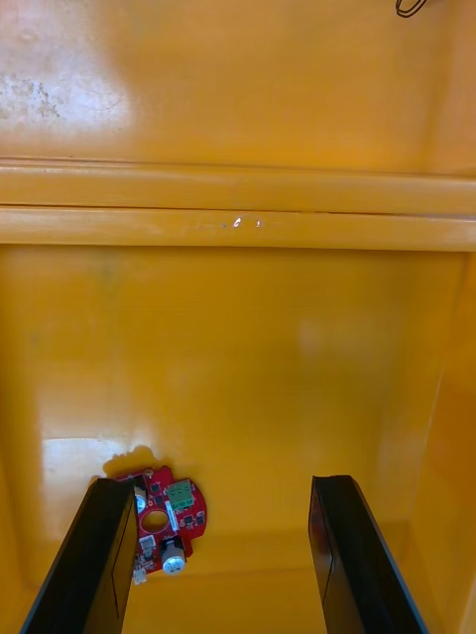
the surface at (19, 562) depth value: 281 millimetres
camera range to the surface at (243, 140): 213 millimetres
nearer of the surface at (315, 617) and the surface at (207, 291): the surface at (207, 291)
